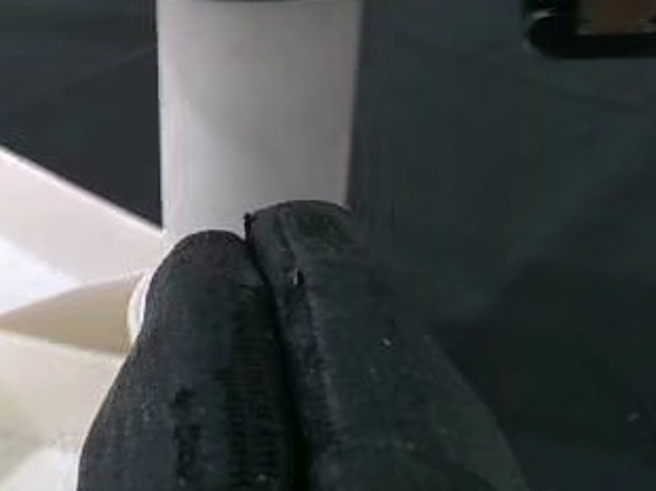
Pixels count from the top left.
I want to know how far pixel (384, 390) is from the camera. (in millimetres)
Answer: Close to 65 millimetres.
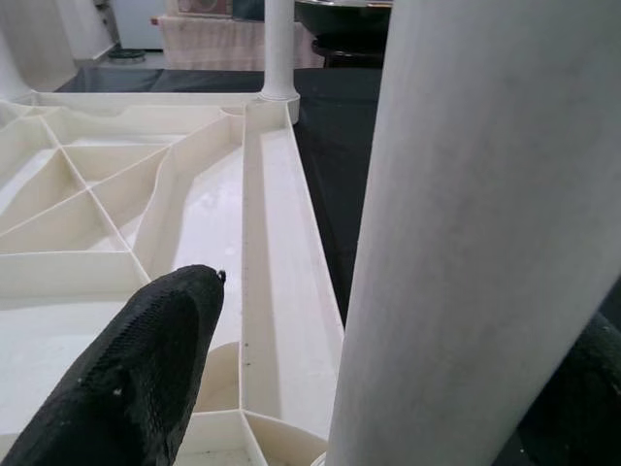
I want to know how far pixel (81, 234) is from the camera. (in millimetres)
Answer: Close to 252 millimetres.
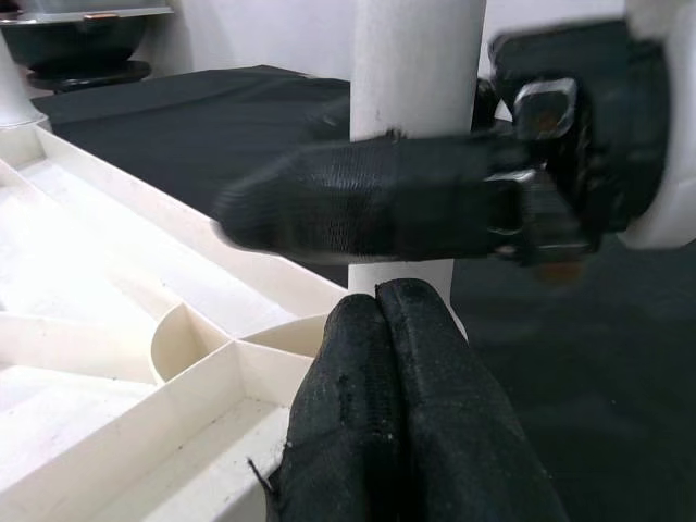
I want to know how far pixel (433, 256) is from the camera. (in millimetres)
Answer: Close to 94 millimetres.
